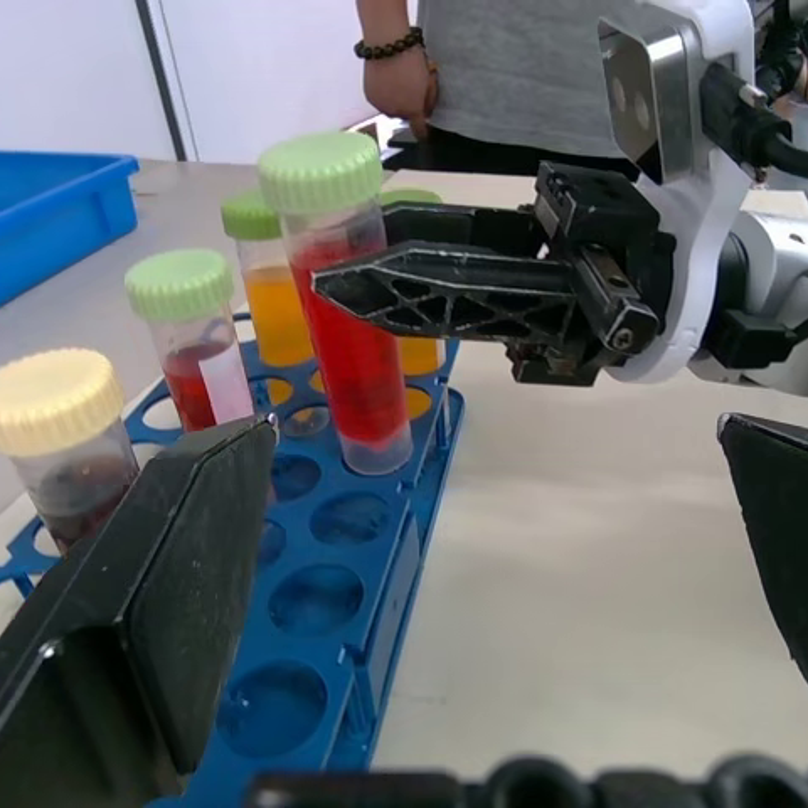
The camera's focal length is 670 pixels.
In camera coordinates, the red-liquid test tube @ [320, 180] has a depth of 18.2 centimetres.
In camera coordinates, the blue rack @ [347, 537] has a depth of 23.0 centimetres.
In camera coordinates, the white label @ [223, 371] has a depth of 23.5 centimetres.
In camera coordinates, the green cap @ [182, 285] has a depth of 21.3 centimetres.
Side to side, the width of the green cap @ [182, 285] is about 3.4 centimetres.
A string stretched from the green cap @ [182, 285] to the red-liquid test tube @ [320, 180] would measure 6.3 centimetres.
